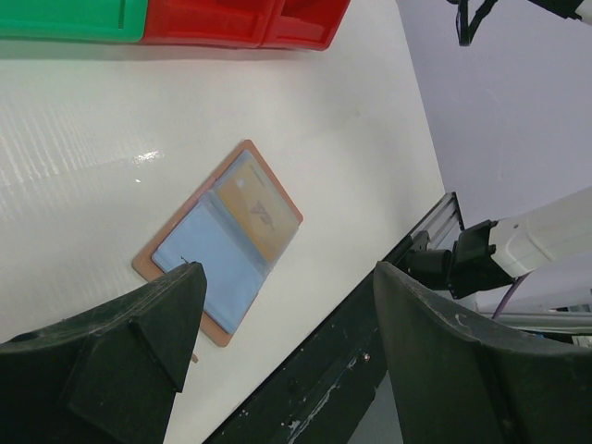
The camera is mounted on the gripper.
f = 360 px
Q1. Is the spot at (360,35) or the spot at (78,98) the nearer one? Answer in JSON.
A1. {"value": "spot at (78,98)"}

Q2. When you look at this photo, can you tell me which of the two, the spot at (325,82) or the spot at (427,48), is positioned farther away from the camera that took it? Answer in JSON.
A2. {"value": "spot at (427,48)"}

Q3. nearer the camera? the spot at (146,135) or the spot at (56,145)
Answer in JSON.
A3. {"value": "spot at (56,145)"}

